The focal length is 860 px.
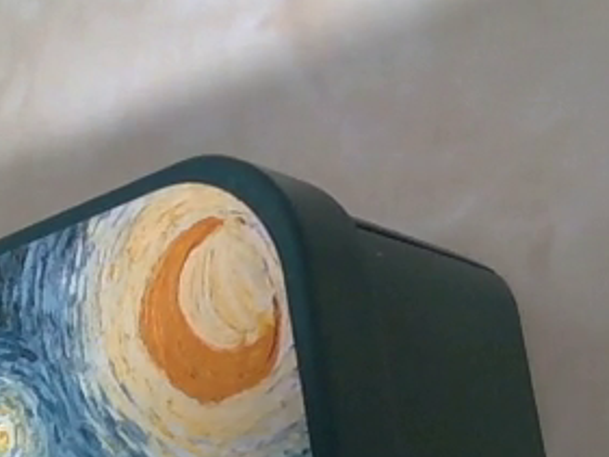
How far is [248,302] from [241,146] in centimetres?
10.5

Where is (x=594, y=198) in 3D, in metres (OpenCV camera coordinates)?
(0.050, -0.005, 0.147)

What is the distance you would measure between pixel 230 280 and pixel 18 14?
0.174 meters

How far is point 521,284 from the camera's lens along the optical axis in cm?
15.1

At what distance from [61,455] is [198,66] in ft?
0.387

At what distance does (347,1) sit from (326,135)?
0.027 metres

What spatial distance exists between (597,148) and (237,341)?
86 mm

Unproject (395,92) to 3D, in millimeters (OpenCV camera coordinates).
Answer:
(18, -26, 171)

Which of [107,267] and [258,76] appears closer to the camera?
[107,267]

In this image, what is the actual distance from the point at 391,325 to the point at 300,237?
21 mm

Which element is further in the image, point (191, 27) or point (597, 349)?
point (191, 27)

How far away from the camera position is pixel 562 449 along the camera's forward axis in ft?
0.467

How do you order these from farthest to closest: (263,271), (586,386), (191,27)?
1. (191,27)
2. (586,386)
3. (263,271)

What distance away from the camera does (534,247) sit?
0.151 metres

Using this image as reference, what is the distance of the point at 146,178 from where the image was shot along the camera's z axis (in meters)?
0.099

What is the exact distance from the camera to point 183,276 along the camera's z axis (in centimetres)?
9.4

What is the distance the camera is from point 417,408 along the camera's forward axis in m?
0.100

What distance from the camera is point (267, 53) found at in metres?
0.190

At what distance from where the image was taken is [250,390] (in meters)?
0.087

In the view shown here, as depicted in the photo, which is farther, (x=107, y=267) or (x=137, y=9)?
(x=137, y=9)

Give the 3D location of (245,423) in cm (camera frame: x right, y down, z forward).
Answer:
(-0.6, 2.0, 8.7)

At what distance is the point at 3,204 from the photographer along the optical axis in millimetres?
231

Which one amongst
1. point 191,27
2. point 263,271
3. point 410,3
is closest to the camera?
point 263,271
